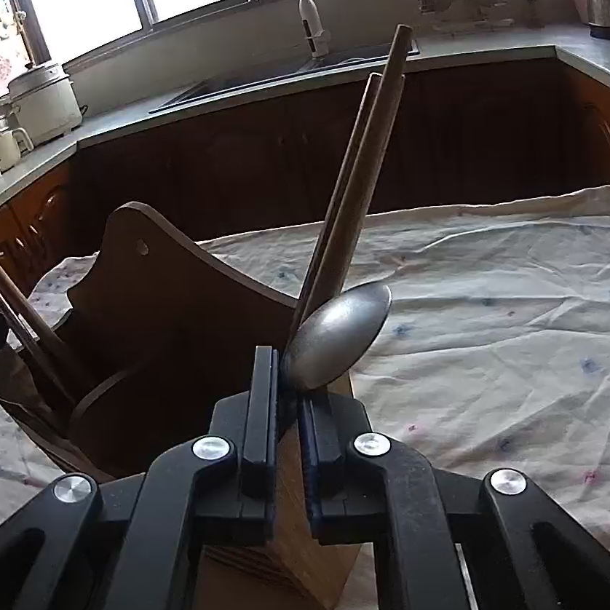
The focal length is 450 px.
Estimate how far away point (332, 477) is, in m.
0.07
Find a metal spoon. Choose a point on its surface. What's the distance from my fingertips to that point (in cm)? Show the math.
Where the fingertips would meet: pixel (279, 366), depth ≈ 12.9 cm
Metal spoon: pixel (341, 329), depth ≈ 10.3 cm
Forward = object depth - fingertip depth = 10.3 - 12.9 = -2.6 cm
Right of the fingertips ≈ 1.4 cm
Down from the fingertips ≈ -1.6 cm
Total distance = √(forward² + right² + down²) = √((-2.6)² + 1.4² + (-1.6)²) = 3.4 cm
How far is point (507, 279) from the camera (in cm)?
32.8
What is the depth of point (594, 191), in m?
0.35
